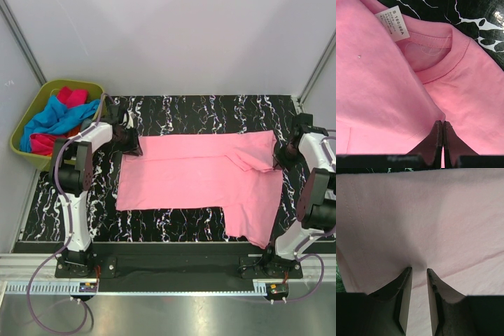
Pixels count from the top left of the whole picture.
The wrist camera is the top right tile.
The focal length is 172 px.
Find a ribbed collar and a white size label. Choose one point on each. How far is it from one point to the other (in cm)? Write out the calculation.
Ribbed collar: pixel (449, 55), depth ≈ 18.4 cm
White size label: pixel (392, 22), depth ≈ 17.2 cm
Gap in the image plane ≈ 6.5 cm
Depth gap = 18.4 - 17.2 = 1.2 cm
Total distance = sqrt(gap in the image plane^2 + depth gap^2) = sqrt(6.5^2 + 1.2^2) = 6.6 cm
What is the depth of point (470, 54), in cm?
17.9
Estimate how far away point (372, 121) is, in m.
0.215
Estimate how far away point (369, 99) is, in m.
0.209
